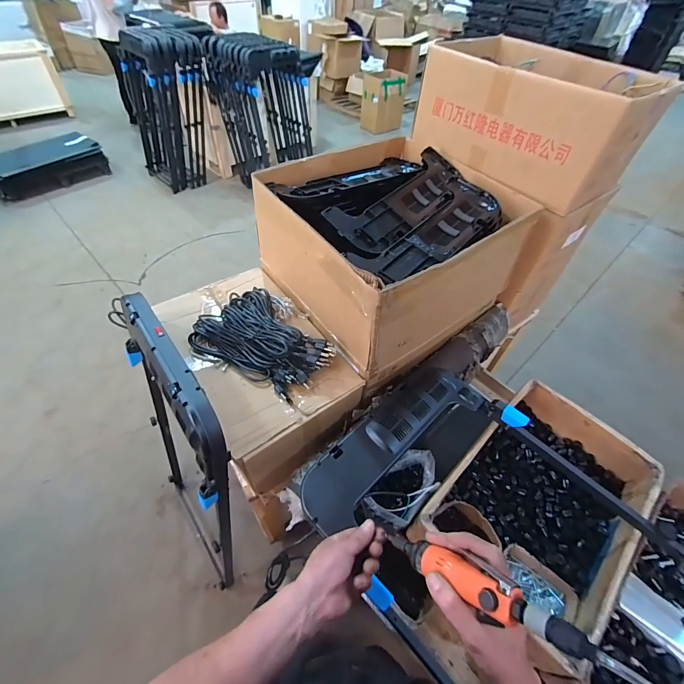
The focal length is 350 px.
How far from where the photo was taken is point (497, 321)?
1.088 metres

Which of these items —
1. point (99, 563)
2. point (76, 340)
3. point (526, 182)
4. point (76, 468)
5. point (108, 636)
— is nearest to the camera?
point (526, 182)

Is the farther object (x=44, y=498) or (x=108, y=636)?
(x=44, y=498)

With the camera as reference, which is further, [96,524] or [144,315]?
[96,524]

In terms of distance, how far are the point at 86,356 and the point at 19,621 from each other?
1178 millimetres

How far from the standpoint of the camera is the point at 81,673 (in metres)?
1.152

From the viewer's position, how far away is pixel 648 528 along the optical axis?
67.2 centimetres

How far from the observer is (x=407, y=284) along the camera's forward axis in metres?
0.670

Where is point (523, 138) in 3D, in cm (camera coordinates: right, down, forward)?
(45.4, -51.1, 87.5)

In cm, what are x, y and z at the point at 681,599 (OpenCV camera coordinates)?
(74.3, 56.4, 76.4)

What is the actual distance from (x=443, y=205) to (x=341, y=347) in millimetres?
464

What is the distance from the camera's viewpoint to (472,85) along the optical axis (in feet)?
2.969

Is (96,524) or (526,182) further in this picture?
(96,524)

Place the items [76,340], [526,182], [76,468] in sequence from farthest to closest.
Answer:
[76,340], [76,468], [526,182]

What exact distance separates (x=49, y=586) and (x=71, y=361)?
1.085 meters

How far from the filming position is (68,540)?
139.5 cm

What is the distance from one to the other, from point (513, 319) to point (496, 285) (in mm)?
288

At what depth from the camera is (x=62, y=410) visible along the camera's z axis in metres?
1.755

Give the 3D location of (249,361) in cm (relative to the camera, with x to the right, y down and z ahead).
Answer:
(-23.4, 5.0, 87.6)

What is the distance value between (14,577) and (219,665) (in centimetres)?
154.0

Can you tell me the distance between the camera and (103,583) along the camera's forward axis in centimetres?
129.0

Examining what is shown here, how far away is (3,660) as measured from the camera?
118.8 centimetres

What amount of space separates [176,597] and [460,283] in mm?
1456
